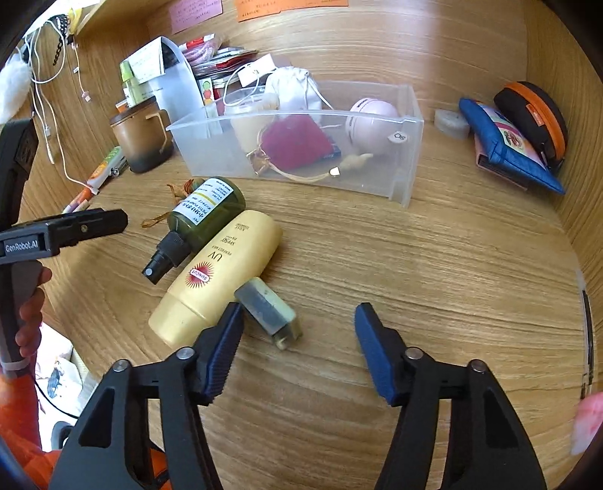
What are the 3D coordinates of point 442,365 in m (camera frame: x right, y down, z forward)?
(0.053, 0.042, 0.066)

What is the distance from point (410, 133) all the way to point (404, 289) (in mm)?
104

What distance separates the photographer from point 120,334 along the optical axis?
129 mm

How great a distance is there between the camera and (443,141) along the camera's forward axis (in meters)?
0.26

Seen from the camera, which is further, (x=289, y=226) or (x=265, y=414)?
(x=289, y=226)

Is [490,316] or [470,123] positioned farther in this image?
[470,123]

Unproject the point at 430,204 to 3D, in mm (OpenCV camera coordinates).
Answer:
(118, -41, 179)

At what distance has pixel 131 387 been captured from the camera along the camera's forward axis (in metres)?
0.05

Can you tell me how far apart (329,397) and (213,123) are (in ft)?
0.76

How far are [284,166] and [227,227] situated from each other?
0.09m

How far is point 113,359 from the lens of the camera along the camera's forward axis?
4.56 inches

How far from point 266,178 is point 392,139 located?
13.0 cm

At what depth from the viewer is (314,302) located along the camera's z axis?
0.14 metres

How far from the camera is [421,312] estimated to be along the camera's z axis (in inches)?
4.74

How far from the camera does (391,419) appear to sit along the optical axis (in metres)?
0.09

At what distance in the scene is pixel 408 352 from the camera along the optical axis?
7.1 cm

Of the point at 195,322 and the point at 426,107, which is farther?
the point at 426,107
